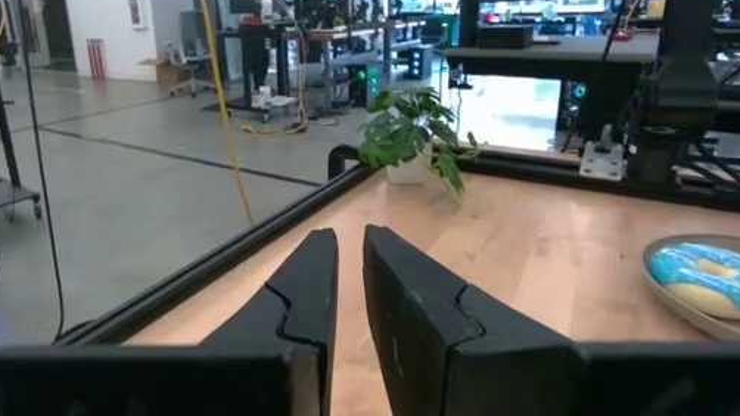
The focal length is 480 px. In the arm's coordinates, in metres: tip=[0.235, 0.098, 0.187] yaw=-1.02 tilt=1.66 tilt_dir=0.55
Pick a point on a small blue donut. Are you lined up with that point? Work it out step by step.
Small blue donut: at (705, 273)
Spot straight below the gripper: below the image
Offset right in the image ≈ 0.319 m
Offset up in the image ≈ 0.251 m
Image right, in the arm's axes = (cos(yaw), sin(yaw)) = (cos(-1.02), sin(-1.02)) = (0.523, -0.852)
Image up, in the arm's axes = (-sin(yaw), cos(yaw)) = (0.852, 0.523)
Move = offset right × image right + offset up × image up = 0.319 × (0.523, -0.852) + 0.251 × (0.852, 0.523) = (0.381, -0.141) m
Goal = tip + move = (0.235, 0.098) + (0.381, -0.141) = (0.616, -0.043) m
Length of the move = √(0.381² + (-0.141)²) = 0.406 m
Lined up (within 0.02 m)? 0.406 ≥ 0.02, so no
